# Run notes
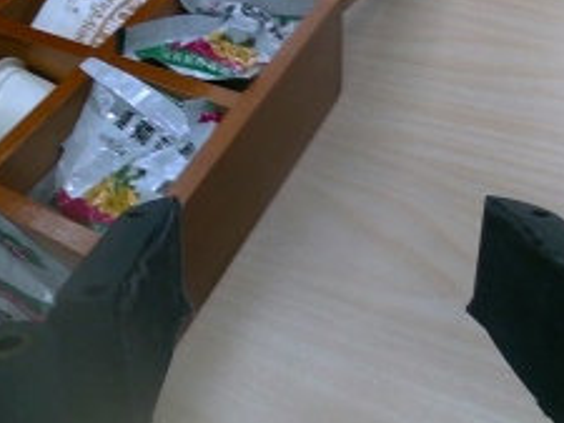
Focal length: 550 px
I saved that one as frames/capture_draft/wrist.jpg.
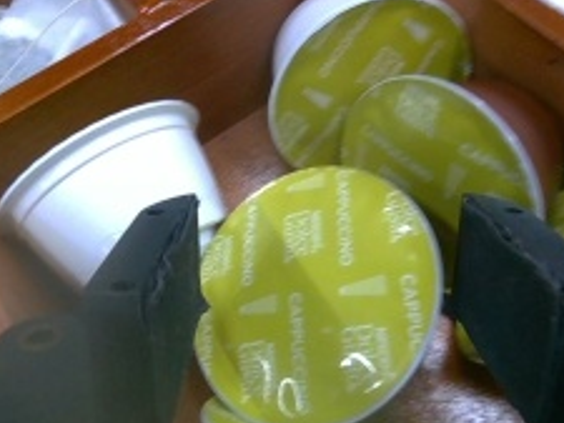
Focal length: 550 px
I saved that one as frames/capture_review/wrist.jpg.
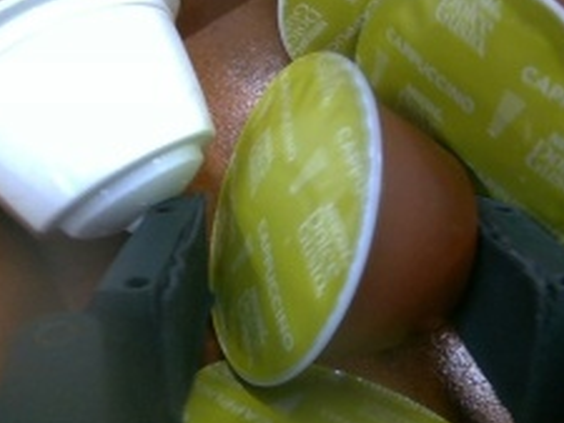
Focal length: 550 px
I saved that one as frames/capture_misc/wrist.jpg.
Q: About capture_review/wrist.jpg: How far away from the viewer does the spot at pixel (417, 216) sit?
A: 10.4 centimetres
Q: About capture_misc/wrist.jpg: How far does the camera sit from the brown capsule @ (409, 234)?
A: 7.0 centimetres
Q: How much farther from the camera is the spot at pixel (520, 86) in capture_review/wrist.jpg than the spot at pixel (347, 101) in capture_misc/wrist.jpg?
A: 5.8 centimetres
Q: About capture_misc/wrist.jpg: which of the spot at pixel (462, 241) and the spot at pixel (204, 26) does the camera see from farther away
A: The spot at pixel (204, 26)
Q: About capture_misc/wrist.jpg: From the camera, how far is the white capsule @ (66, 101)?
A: 8.3 centimetres
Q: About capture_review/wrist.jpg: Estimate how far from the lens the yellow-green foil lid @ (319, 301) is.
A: 10.4 centimetres
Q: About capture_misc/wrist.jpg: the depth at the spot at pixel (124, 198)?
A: 9.4 centimetres
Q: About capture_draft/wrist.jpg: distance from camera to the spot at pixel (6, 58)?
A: 20.3 centimetres
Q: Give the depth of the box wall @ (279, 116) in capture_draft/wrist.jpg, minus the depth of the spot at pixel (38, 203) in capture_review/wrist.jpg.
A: 8.1 centimetres
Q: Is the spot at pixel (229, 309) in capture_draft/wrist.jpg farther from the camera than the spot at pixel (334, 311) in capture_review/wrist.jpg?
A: Yep
